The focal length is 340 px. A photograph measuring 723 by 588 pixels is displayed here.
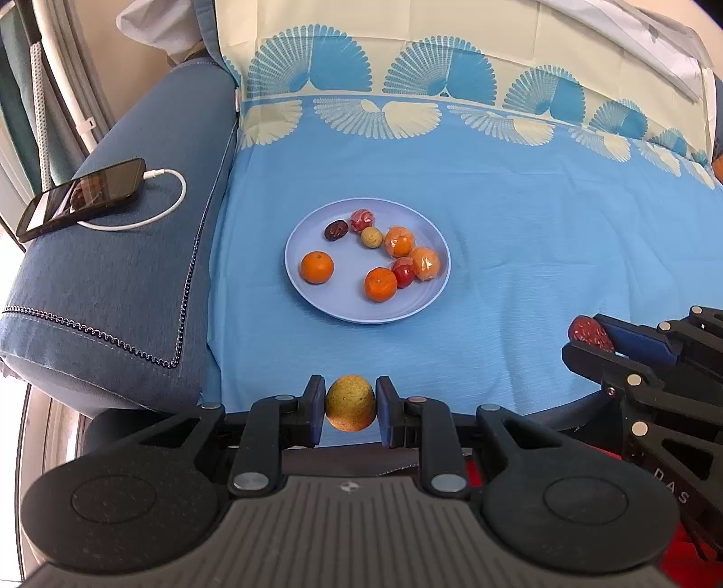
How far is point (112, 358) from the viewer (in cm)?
21.9

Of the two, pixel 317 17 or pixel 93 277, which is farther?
pixel 317 17

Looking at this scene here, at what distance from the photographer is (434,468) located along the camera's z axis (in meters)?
0.065

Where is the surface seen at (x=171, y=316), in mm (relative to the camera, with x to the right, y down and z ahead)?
(-181, 15, 303)

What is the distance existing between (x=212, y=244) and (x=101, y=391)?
0.260m

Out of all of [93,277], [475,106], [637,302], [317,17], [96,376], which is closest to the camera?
[96,376]

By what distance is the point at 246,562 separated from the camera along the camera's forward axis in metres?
0.038

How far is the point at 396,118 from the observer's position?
25.12 inches

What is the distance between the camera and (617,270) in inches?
16.33

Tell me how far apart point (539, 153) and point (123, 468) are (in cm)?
78.7

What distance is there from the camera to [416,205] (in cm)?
49.2

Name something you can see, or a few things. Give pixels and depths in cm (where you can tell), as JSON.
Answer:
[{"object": "yellow-green fruit", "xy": [350, 408], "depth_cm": 12.9}, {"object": "white cable", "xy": [183, 182]}, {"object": "patterned backrest cover", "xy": [452, 59], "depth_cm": 59.0}, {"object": "phone", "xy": [82, 197], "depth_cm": 25.2}, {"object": "light blue plate", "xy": [344, 299], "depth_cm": 39.0}]

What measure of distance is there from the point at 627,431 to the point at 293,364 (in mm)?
306

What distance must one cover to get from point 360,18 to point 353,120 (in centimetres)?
24.0

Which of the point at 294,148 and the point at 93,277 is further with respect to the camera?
the point at 294,148

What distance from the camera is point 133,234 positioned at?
271mm

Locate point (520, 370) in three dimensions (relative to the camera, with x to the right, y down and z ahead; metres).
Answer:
(0.188, 0.077, 0.338)

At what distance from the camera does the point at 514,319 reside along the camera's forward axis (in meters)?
0.374
